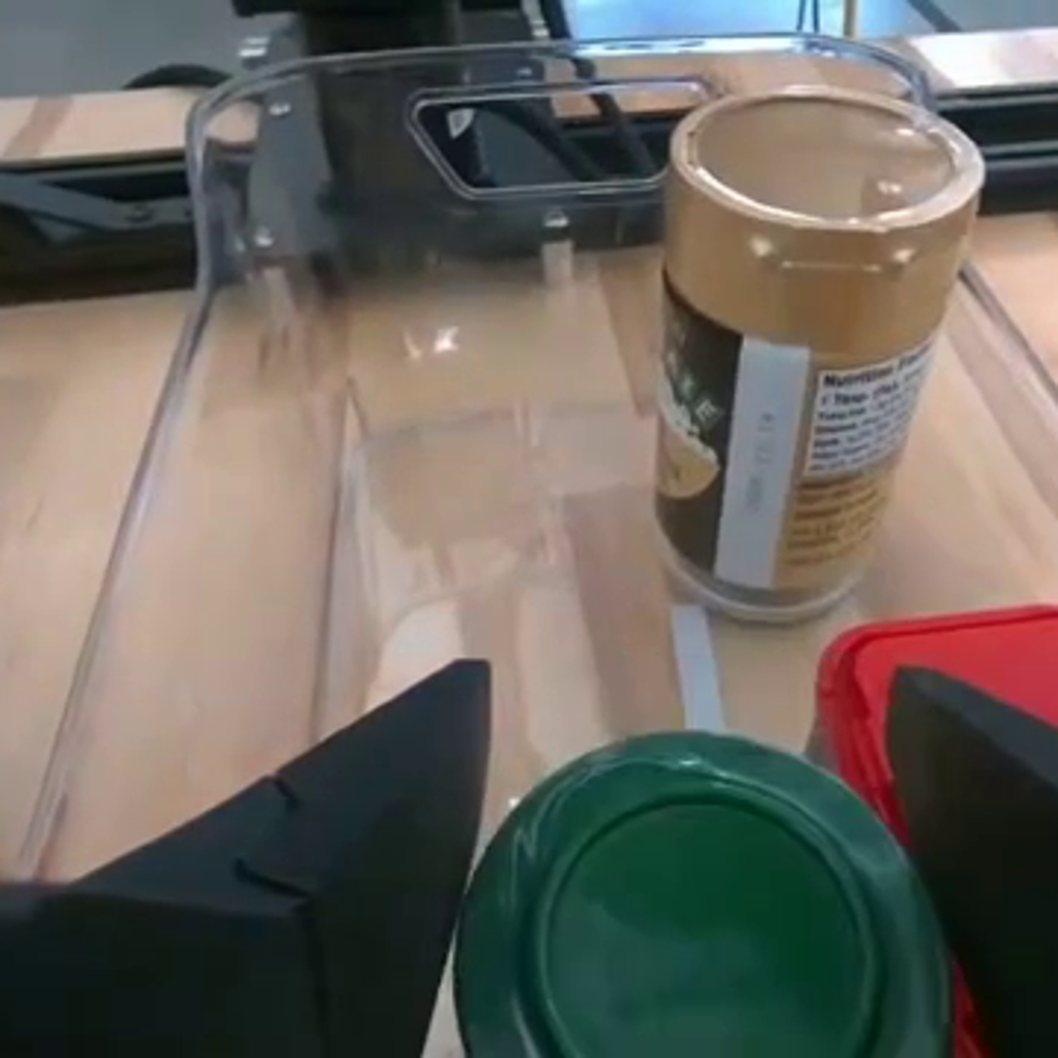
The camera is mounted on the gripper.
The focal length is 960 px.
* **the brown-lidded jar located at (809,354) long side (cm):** 12.2
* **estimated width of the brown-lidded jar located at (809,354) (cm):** 5.4
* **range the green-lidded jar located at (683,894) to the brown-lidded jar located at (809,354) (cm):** 11.7
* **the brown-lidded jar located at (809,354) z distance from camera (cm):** 17.9
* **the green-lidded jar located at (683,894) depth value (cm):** 8.8
